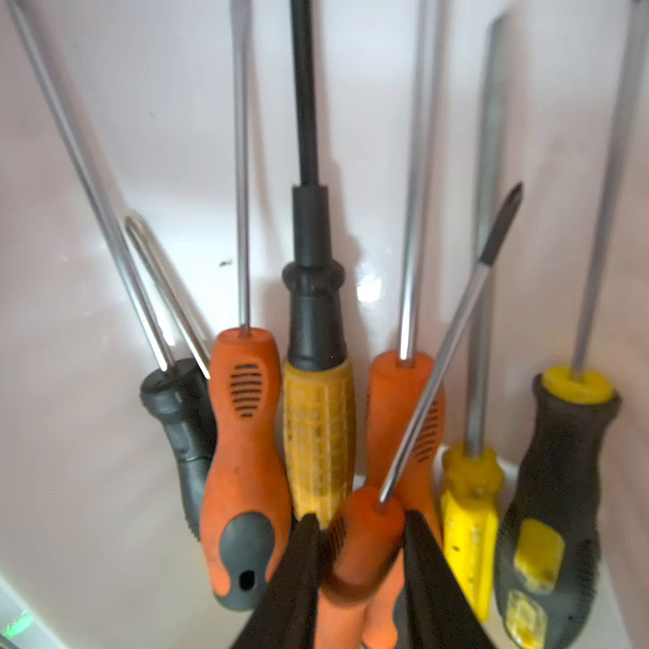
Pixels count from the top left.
In a swap of the big orange screwdriver @ (x=366, y=530) and the long-shafted screwdriver @ (x=546, y=555), is the long-shafted screwdriver @ (x=546, y=555)'s trip across the image toward the left or right? left
Judged from the camera's view, is the sentence 'the long-shafted screwdriver @ (x=546, y=555) is not on the gripper's right' false or true? false
Would pulling the yellow-handled screwdriver @ (x=467, y=528) toward the big orange screwdriver @ (x=366, y=530) mean dragging it to the left in the image? yes
If the robot shifts sideways to the camera's left, does it go away from or toward the yellow-handled screwdriver @ (x=467, y=528)? away from
